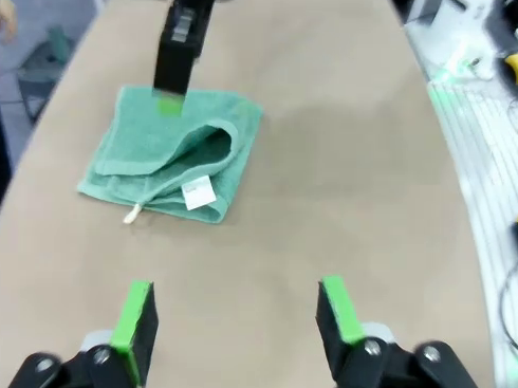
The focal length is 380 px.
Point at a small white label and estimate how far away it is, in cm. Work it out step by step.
Location: (199, 192)
Opposite edges: (184, 198), (212, 188)
Span in the image = √((212 - 184)² + (198 - 188)²) = 30 px
Real span ≈ 3.3 cm
Depth = focal length × real span / span in the image = 380 × 3.3 / 30 = 41.8 cm
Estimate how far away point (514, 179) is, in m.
0.650
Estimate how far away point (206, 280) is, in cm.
38.8
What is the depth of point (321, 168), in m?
0.470
